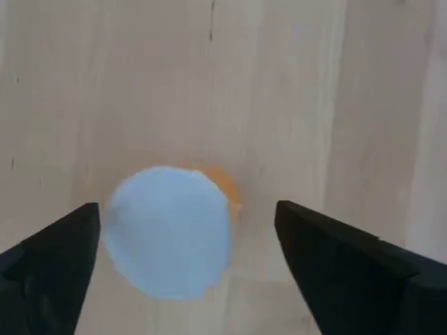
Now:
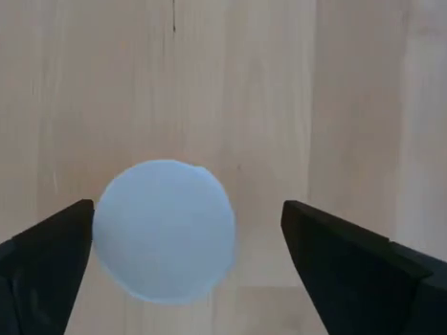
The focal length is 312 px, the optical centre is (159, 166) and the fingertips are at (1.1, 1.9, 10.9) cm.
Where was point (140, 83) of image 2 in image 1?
[175, 86]
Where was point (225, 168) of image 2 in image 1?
[246, 169]
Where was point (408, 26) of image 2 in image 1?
[430, 48]
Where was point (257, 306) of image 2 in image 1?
[263, 303]
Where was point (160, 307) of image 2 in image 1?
[169, 302]
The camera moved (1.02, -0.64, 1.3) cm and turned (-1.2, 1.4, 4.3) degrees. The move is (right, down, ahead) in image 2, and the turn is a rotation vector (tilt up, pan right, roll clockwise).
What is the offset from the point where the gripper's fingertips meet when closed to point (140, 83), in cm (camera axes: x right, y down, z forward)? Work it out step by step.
Same point in image 1: (175, 86)
Lens distortion: small
With the camera's turn undone = (175, 86) rotated by (1.2, -1.4, -4.3) degrees = (161, 78)
Shift in x = 161 - 140 = 21 px
Pixels from centre = 161 - 159 = 2 px
Depth = (focal length × move right - pixels from centre × move ahead) / shift = (312 × 1.02 - 2 × 1.3) / 21 = (318.24 - 2.6) / 21 = 315.64 / 21 = 15.0 cm
Right of the camera = (x - centre x) × depth / focal length = (140 - 159) × 15.0 / 312 = -0.9 cm
Down from the camera = (y - centre y) × depth / focal length = (83 - 166) × 15.0 / 312 = -4.0 cm
Offset = (right, down, depth) - fingertips = (-0.9, -4.0, 15.0) - (1.1, 1.9, 10.9) = (-2.0, -5.9, 4.1) cm
Would closing now pinch that exact spot? no
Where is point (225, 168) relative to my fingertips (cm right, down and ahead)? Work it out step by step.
Same point in image 1: (246, 169)
Lens distortion: small
With the camera's turn undone = (246, 169) rotated by (1.2, -1.4, -4.3) degrees = (238, 156)
Shift in x = 238 - 225 = 13 px
Pixels from centre = 238 - 159 = 79 px
Depth = (focal length × move right - pixels from centre × move ahead) / shift = (312 × 1.02 - 79 × 1.3) / 13 = (318.24 - 102.7) / 13 = 215.54 / 13 = 16.6 cm
Right of the camera = (x - centre x) × depth / focal length = (225 - 159) × 16.6 / 312 = 3.5 cm
Down from the camera = (y - centre y) × depth / focal length = (168 - 166) × 16.6 / 312 = 0.1 cm
Offset = (right, down, depth) - fingertips = (3.5, 0.1, 16.6) - (1.1, 1.9, 10.9) = (2.4, -1.8, 5.7) cm
Would closing now pinch that exact spot? no
